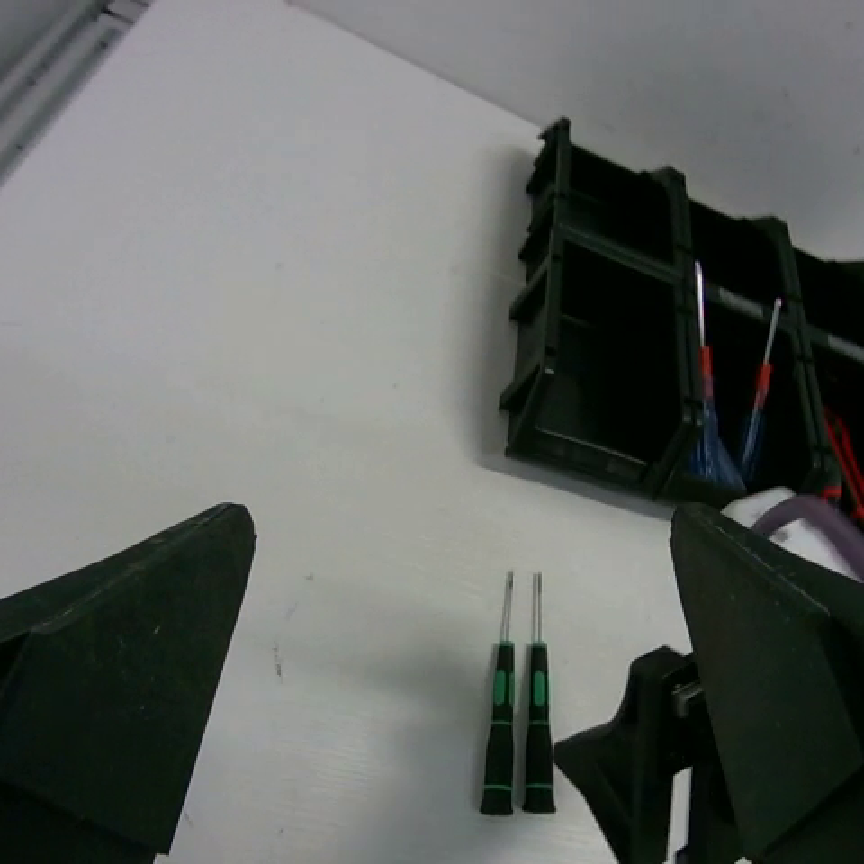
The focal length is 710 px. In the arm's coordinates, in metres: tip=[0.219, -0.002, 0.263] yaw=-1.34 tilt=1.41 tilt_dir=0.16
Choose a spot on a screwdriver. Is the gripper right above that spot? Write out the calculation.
Screwdriver: pixel (501, 742)
Going straight down, the gripper lands at: (274, 707)
Offset right in the image ≈ 0.128 m
Offset up in the image ≈ -0.014 m
Image right, in the arm's axes = (cos(yaw), sin(yaw)) = (cos(-1.34), sin(-1.34)) = (0.229, -0.973)
Image up, in the arm's axes = (-sin(yaw), cos(yaw)) = (0.973, 0.229)
Move = offset right · image right + offset up · image up = 0.128 · (0.229, -0.973) + (-0.014) · (0.973, 0.229) = (0.016, -0.128) m
Goal = tip + move = (0.219, -0.002) + (0.016, -0.128) = (0.235, -0.130) m
Length of the move = √(0.016² + (-0.128)²) = 0.129 m
Lined up (within 0.02 m)? 0.129 ≥ 0.02, so no
